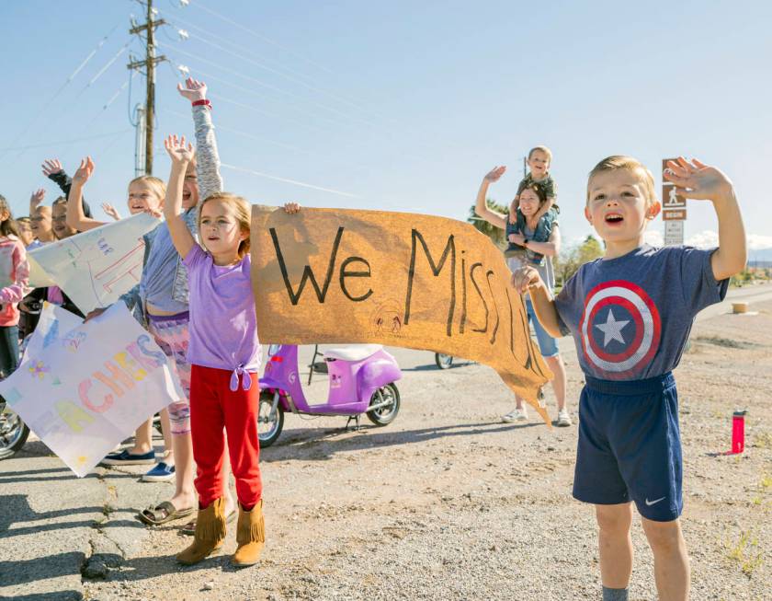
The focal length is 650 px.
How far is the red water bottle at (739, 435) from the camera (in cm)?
494.1
